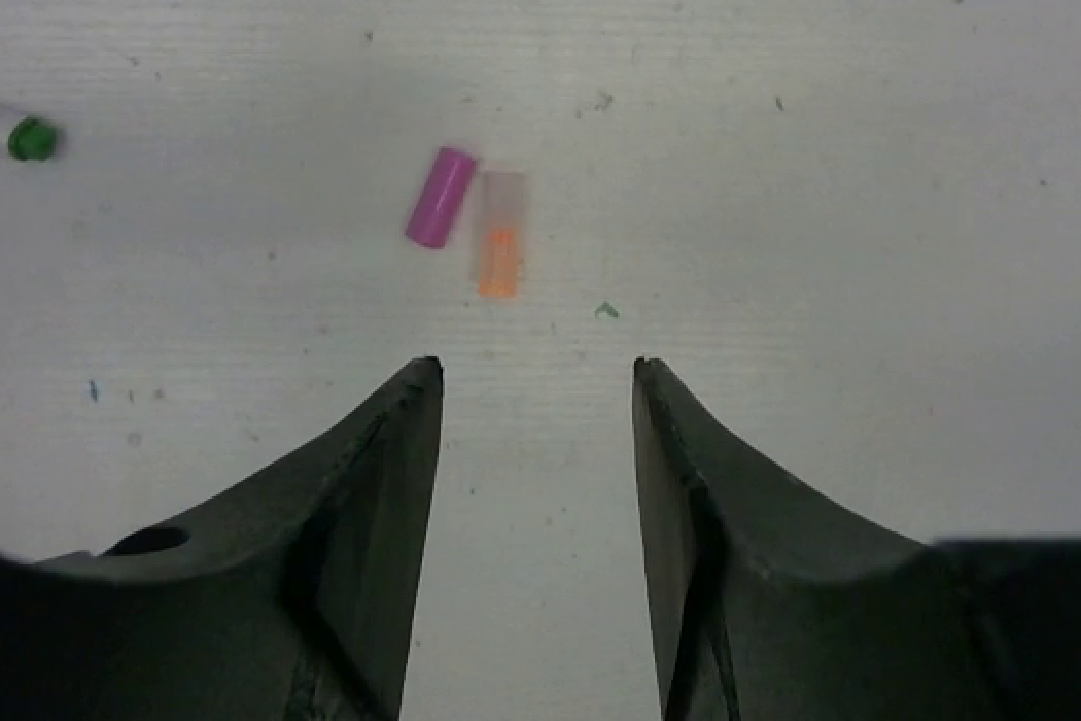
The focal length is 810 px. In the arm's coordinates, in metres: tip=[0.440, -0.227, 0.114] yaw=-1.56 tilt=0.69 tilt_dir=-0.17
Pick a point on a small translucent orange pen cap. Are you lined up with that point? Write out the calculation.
Small translucent orange pen cap: at (503, 188)
Going straight down, the gripper lands at: (508, 258)
Error right in the image ≈ -0.002 m
Error up in the image ≈ 0.023 m
Image right, in the arm's axes = (cos(yaw), sin(yaw)) = (cos(-1.56), sin(-1.56)) = (0.011, -1.000)
Image up, in the arm's axes = (-sin(yaw), cos(yaw)) = (1.000, 0.011)
Move = error right × image right + error up × image up = -0.002 × (0.011, -1.000) + 0.023 × (1.000, 0.011) = (0.023, 0.002) m
Goal = tip + move = (0.440, -0.227) + (0.023, 0.002) = (0.463, -0.225) m
Length of the move = √(0.023² + 0.002²) = 0.023 m
Lined up (within 0.02 m)? 0.023 ≥ 0.02, so no
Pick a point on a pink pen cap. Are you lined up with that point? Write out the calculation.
Pink pen cap: at (429, 225)
Going straight down, the gripper lands at: (508, 258)
Error right in the image ≈ -0.025 m
Error up in the image ≈ 0.012 m
Image right, in the arm's axes = (cos(yaw), sin(yaw)) = (cos(-1.56), sin(-1.56)) = (0.011, -1.000)
Image up, in the arm's axes = (-sin(yaw), cos(yaw)) = (1.000, 0.011)
Move = error right × image right + error up × image up = -0.025 × (0.011, -1.000) + 0.012 × (1.000, 0.011) = (0.012, 0.025) m
Goal = tip + move = (0.440, -0.227) + (0.012, 0.025) = (0.452, -0.202) m
Length of the move = √(0.012² + 0.025²) = 0.028 m
Lined up (within 0.02 m)? 0.028 ≥ 0.02, so no
